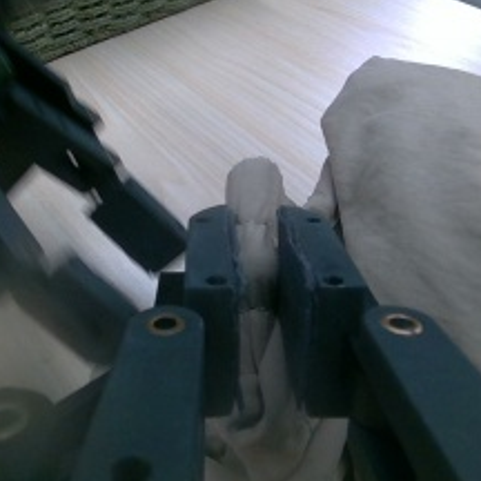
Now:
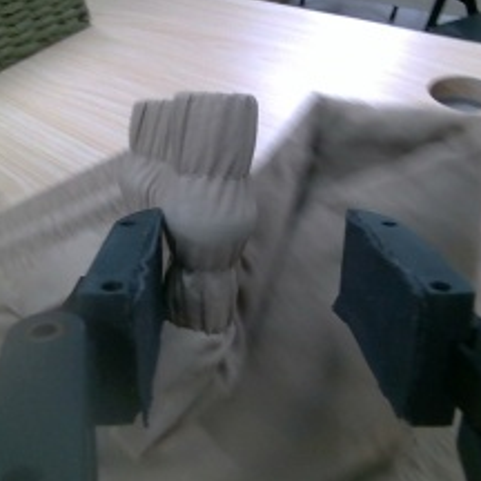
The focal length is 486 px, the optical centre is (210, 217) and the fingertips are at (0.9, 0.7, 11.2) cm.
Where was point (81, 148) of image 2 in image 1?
[247, 140]
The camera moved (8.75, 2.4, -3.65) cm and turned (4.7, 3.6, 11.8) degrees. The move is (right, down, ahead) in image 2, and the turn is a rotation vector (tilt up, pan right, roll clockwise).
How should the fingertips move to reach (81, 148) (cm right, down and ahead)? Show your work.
In image 1: (247, 140)
Lens distortion: small
With the camera's turn undone = (247, 140) rotated by (-4.7, -3.6, -11.8) degrees = (204, 178)
Disparity in x = 204 − 81 = 123 px
Pixels from centre = 204 − 210 = -6 px
Depth = (focal length × move right − pixels from centre × move ahead) / disparity = (486 × 8.75 − (-6) × (-3.65)) / 123 = (4252.5 − 21.9) / 123 = 4230.6 / 123 = 34.4 cm
Right of the camera = (x − centre x) × depth / focal length = (81 − 210) × 34.4 / 486 = -9.1 cm
Down from the camera = (y − centre y) × depth / focal length = (148 − 217) × 34.4 / 486 = -4.9 cm
From the fingertips = (right, down, depth) − fingertips = (-9.1, -4.9, 34.4) − (0.9, 0.7, 11.2) = (-10.0, -5.6, 23.2) cm
Between the fingers? no
